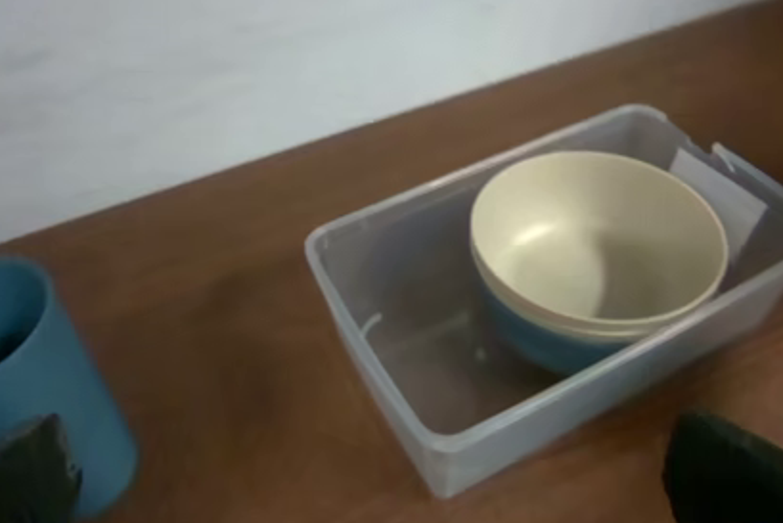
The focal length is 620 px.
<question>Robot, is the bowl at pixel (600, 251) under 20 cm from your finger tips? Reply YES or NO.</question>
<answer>NO</answer>
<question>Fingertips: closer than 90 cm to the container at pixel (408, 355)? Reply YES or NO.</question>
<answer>YES</answer>
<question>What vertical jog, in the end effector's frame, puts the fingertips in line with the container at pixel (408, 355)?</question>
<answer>down by 22.9 cm</answer>
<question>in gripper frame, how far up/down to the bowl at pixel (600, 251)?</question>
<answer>down by 16.7 cm</answer>
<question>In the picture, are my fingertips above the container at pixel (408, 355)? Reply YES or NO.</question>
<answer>NO</answer>
